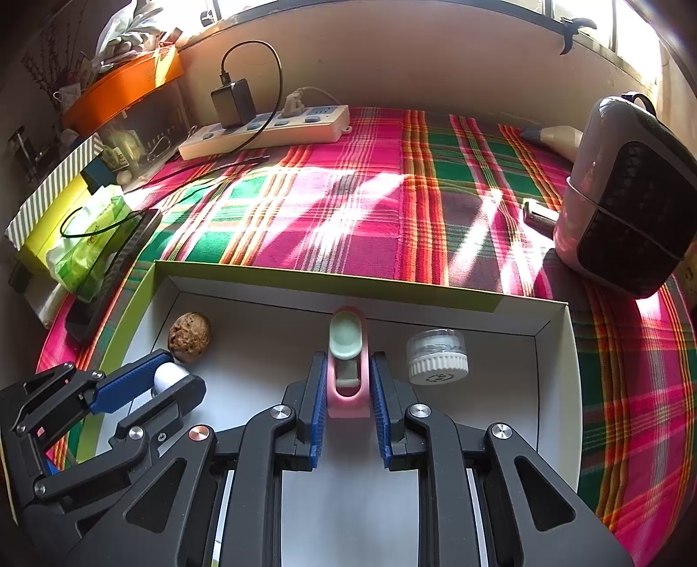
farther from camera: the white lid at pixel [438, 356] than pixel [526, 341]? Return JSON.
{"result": false}
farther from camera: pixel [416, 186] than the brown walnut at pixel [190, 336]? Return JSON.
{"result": true}
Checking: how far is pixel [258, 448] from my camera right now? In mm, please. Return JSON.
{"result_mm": 62}
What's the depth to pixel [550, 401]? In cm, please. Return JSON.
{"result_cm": 9.4}
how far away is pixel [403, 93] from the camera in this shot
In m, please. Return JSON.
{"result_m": 0.333}
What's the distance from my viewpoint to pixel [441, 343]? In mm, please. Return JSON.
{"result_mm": 103}
